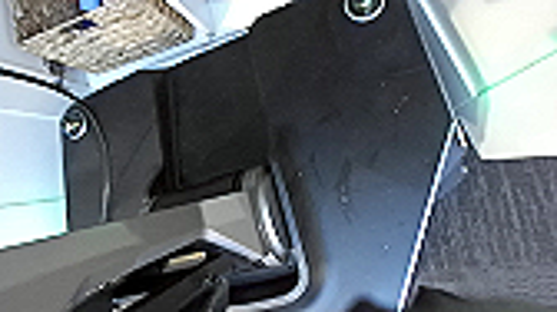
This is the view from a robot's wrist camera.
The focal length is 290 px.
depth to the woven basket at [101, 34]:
59.0 centimetres.
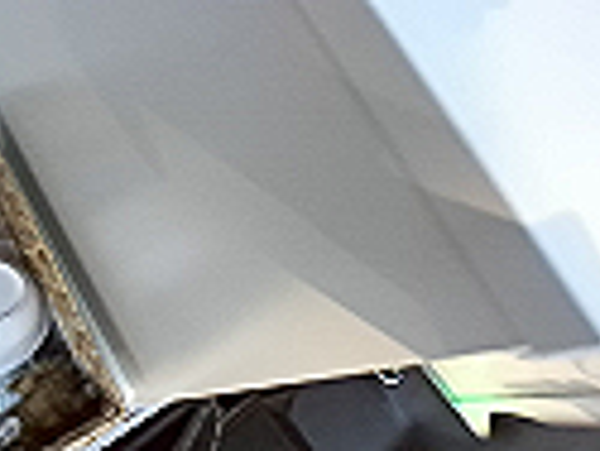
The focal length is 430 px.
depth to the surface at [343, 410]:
62.3 centimetres.
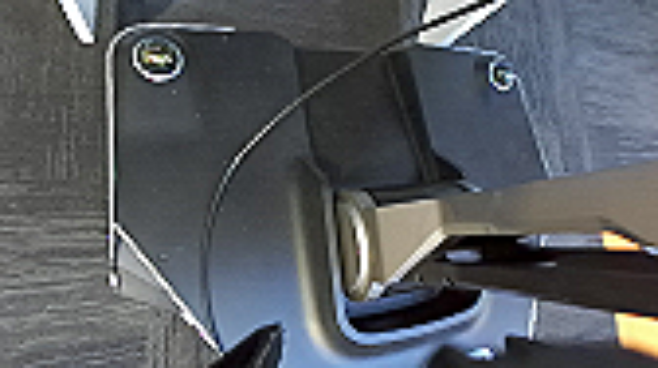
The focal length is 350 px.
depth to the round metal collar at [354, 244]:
36.2 centimetres.
